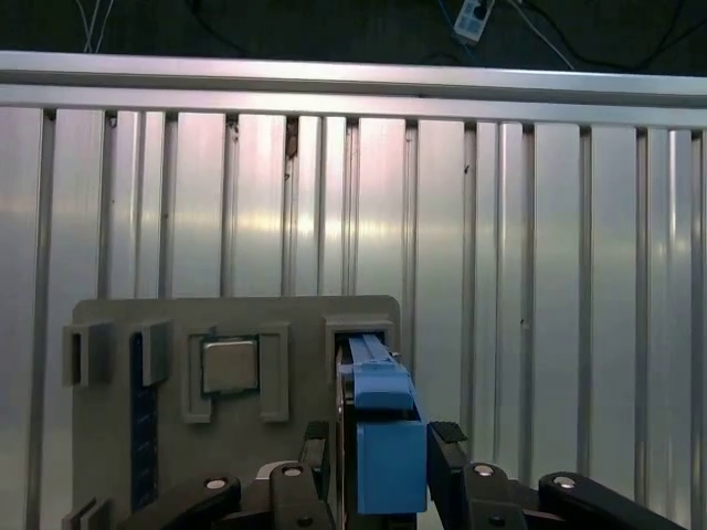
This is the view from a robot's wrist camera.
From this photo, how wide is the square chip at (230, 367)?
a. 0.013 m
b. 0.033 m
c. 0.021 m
b.
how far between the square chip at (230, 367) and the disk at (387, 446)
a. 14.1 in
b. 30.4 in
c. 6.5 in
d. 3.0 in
c.
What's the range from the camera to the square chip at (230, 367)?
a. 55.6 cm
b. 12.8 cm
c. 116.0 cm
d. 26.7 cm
d.
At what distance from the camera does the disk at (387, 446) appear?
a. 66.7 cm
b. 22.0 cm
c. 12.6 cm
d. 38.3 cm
c.
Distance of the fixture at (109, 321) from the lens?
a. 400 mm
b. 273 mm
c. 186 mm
b.
